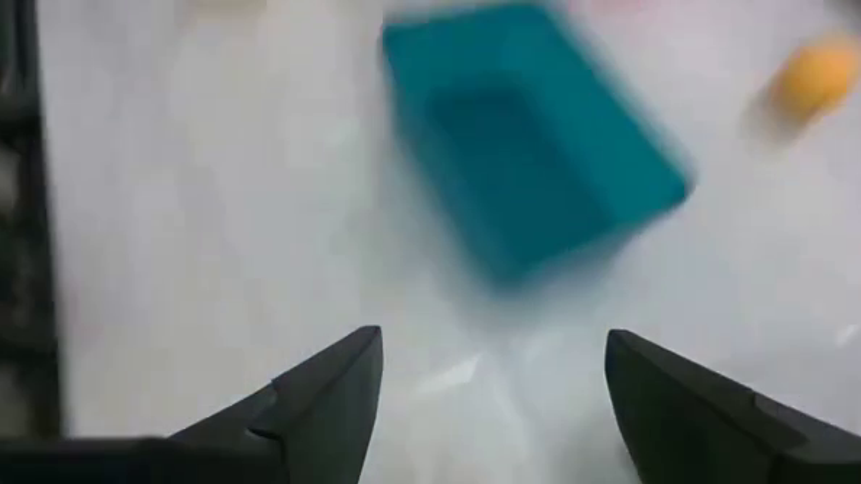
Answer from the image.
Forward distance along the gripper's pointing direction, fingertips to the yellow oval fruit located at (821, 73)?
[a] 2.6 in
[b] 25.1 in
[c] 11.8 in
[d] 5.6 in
[c] 11.8 in
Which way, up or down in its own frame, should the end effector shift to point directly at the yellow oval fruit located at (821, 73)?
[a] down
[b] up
[b] up
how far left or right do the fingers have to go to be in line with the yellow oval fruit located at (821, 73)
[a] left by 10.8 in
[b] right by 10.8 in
[b] right by 10.8 in
